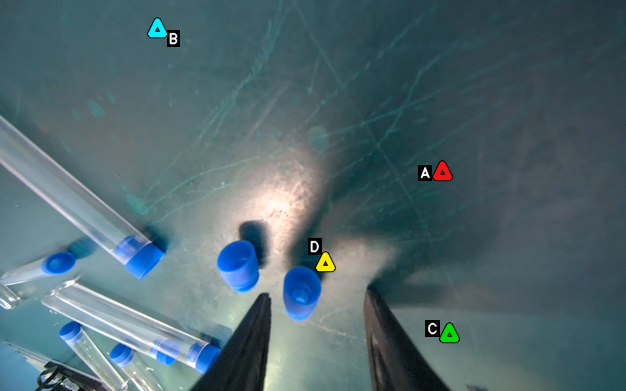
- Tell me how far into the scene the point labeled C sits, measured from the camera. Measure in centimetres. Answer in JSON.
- {"result_cm": 9.0}
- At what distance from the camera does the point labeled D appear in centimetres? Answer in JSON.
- {"result_cm": 9.2}
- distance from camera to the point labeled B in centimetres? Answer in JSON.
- {"result_cm": 6.8}
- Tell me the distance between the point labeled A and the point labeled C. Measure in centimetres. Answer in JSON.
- {"result_cm": 6.9}
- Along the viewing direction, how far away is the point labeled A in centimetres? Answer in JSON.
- {"result_cm": 6.2}
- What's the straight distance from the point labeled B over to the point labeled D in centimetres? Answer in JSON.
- {"result_cm": 9.6}
